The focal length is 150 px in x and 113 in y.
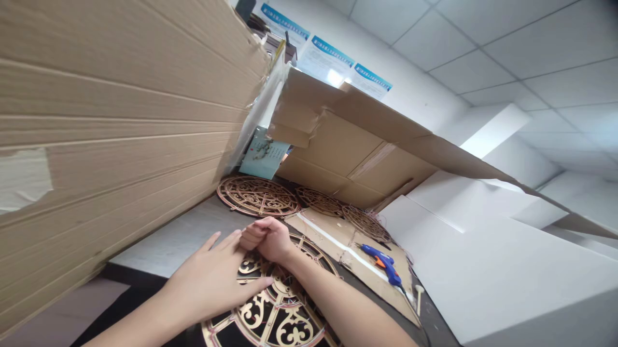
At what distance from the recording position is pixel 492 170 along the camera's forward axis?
55.0 cm

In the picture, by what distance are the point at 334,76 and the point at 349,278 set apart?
2388 millimetres

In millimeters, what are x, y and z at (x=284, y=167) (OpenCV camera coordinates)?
(-108, -47, 746)

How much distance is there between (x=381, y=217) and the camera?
81.8 cm

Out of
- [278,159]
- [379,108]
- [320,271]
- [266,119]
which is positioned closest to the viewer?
[320,271]

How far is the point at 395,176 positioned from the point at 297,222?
1.847 ft

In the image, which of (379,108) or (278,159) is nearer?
(379,108)

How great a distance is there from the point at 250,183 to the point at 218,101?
378 mm

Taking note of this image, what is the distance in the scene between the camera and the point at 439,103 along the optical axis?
1950mm

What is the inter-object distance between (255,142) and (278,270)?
0.52 meters

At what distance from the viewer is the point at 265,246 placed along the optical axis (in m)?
0.28

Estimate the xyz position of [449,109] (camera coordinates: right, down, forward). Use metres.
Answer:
(1.853, -1.119, 1.997)

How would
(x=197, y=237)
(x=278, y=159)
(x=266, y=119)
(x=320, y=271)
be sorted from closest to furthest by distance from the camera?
1. (x=320, y=271)
2. (x=197, y=237)
3. (x=266, y=119)
4. (x=278, y=159)

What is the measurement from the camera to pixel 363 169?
2.420 ft

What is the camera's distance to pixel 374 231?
0.65 m

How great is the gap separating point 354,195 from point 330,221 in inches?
12.58

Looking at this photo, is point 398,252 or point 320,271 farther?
point 398,252

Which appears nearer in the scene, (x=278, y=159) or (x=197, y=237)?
(x=197, y=237)

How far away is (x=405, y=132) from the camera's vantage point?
0.54 m

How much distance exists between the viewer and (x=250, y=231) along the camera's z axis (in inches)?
10.63

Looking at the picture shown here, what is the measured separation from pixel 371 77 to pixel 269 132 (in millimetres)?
2004

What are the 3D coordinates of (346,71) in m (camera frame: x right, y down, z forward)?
(0.460, -1.573, 1.770)

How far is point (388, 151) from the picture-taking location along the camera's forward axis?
68.1 cm
